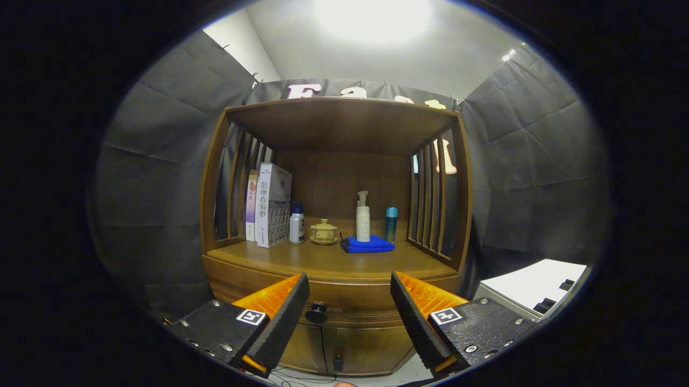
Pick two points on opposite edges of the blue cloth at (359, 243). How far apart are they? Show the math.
Real span ≈ 13.5 cm
Endpoints: (343, 244), (391, 243)
Span in pixels = √((391 − 343)² + (244 − 243)²) = 48 px
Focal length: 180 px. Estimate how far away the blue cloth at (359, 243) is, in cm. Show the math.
Depth = focal length × real span / span in pixels = 180 × 13.5 / 48 = 50.6 cm
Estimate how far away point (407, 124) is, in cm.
41.7
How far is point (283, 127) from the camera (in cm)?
45.6
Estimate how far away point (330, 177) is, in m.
0.681
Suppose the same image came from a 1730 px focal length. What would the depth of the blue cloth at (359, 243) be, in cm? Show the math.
Depth = focal length × real span / span in pixels = 1730 × 13.5 / 48 = 486.6 cm
